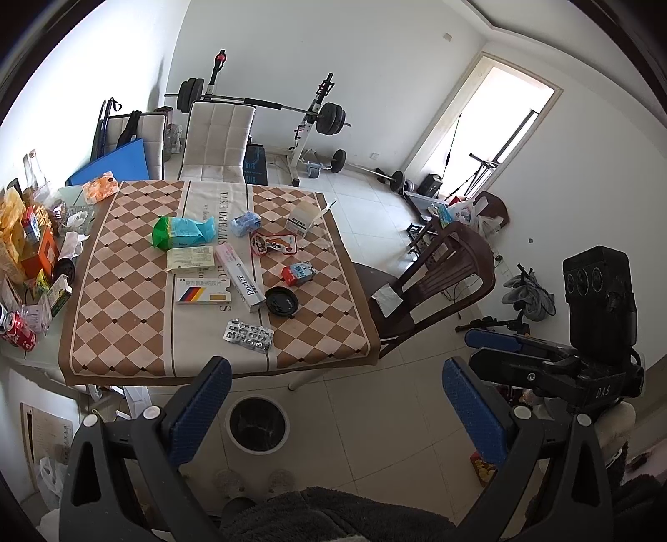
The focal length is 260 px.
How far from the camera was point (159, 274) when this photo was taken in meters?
0.548

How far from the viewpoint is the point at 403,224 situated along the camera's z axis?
2.722 metres

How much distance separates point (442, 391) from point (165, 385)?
5.435 feet

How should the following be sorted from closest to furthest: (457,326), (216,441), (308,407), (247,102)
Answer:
(216,441)
(308,407)
(247,102)
(457,326)

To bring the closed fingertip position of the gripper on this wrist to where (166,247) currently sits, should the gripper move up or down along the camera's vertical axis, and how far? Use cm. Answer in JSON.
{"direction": "up", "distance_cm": 12.9}

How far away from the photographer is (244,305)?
0.613m

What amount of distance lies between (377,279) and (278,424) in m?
0.878

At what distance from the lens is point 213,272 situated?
624 millimetres

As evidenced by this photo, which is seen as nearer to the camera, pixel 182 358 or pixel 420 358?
pixel 182 358

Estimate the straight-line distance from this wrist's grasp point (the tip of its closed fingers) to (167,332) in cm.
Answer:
52.5

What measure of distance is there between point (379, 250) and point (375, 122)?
5.145ft

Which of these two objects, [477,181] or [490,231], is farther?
[477,181]

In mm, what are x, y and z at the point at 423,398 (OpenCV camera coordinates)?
(564, 748, 1461)

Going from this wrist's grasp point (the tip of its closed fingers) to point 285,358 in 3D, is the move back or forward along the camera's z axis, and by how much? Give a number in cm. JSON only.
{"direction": "forward", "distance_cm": 45.2}

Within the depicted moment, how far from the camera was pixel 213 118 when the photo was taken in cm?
112.7

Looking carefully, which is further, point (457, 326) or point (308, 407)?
point (457, 326)

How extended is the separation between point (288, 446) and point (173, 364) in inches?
32.21

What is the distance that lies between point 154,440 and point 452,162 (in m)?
3.980

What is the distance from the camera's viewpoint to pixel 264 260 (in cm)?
72.5

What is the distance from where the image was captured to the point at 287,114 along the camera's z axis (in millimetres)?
2163

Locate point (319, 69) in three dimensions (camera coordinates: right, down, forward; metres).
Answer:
(-0.154, -2.006, 1.813)

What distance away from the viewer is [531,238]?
1.745m

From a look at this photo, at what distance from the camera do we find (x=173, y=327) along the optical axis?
1.626 ft

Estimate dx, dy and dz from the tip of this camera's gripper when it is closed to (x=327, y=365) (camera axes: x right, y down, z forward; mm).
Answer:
(-21, 187, 531)

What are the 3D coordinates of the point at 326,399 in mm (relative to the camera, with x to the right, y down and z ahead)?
(-49, 605, 1223)

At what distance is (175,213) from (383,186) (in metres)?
2.853

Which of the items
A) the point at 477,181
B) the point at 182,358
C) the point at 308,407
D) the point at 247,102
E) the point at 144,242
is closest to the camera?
the point at 182,358
